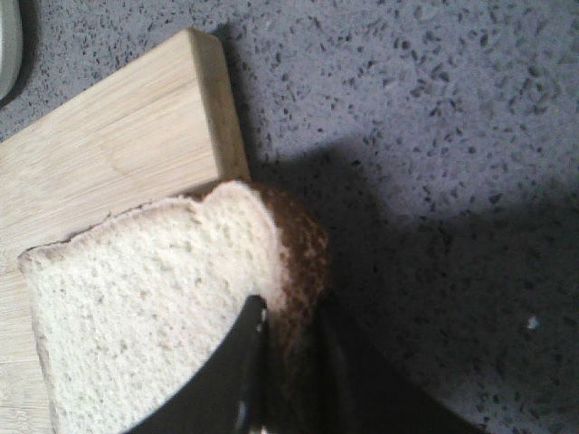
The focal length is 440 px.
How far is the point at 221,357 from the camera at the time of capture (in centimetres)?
8.3

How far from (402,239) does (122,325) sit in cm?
9.6

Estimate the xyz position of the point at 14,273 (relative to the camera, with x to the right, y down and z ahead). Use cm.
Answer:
(-13.5, 3.3, 22.2)

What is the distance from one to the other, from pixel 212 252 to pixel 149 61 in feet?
0.261

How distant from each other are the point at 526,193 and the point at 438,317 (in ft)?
0.136

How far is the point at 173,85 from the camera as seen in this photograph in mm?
156

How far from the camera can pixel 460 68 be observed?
122mm

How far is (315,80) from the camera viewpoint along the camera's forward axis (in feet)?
0.472

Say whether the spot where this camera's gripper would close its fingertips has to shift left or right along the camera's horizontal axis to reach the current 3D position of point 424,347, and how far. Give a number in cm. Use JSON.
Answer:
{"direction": "right", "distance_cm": 3.7}

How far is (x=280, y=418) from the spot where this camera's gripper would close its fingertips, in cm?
2.6

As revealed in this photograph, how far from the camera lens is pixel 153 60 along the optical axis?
0.161m

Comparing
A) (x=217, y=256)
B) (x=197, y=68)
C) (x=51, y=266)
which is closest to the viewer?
(x=217, y=256)

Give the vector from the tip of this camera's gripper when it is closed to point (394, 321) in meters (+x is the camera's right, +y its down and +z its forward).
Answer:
(0.029, 0.002, 0.017)

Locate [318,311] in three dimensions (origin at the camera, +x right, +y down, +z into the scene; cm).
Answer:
(0.7, 2.4, 10.1)

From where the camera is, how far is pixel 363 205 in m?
0.137

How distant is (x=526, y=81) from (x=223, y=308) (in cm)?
9.9

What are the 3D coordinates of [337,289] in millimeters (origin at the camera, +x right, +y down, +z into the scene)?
(16, 27, 142)

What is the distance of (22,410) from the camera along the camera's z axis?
0.222 metres

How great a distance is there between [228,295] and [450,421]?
2.92 inches

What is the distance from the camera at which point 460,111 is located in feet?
0.400

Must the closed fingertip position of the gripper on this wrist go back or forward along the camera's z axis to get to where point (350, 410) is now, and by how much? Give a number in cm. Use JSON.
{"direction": "back", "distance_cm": 5.1}

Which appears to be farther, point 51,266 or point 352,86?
point 51,266

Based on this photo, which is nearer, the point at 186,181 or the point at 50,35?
the point at 186,181

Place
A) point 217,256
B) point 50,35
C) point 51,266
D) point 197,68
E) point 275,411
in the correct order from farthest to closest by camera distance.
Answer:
point 50,35
point 51,266
point 197,68
point 217,256
point 275,411

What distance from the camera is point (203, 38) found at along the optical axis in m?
0.153

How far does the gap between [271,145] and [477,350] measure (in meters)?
0.088
